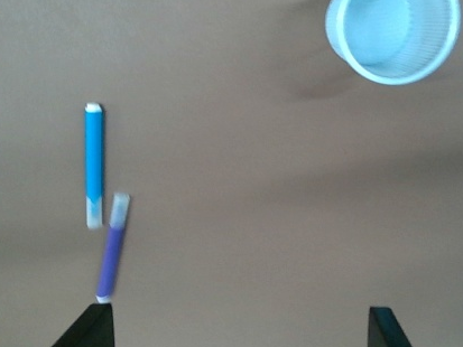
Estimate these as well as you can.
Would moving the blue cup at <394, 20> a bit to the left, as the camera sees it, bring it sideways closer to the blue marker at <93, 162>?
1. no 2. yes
2.
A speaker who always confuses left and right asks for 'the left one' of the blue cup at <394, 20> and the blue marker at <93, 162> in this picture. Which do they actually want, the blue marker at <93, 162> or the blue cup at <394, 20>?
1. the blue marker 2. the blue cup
2.
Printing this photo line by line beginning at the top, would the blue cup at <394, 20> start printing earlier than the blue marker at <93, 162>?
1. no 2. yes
2.
